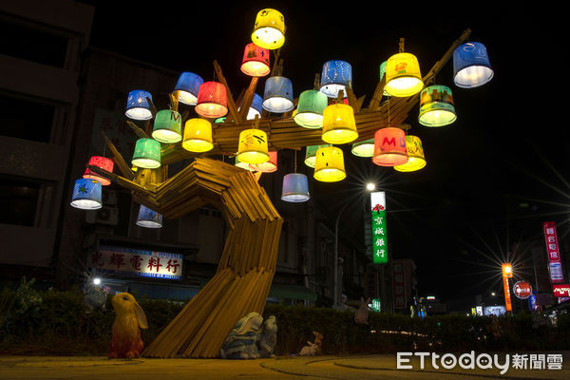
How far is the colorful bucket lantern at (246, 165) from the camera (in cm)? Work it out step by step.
Endpoints: (235, 159), (255, 171)
True size ~ 41.4 cm
Size in pixels = sqrt((255 - 235)**2 + (171 - 159)**2) = 23 px
Focal length ~ 450 px
Depth = focal length * true size / size in pixels = 450 * 41.4 / 23 = 810.0 cm
